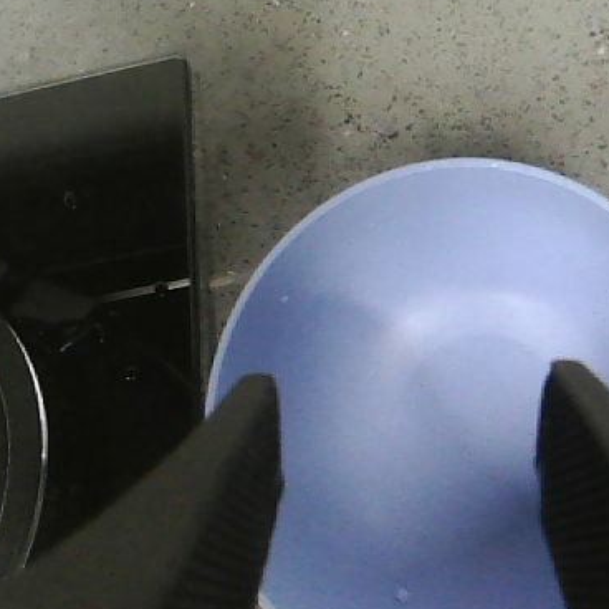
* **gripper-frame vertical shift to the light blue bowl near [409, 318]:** Down 8 cm.
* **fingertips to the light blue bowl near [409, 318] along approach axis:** 17 cm.
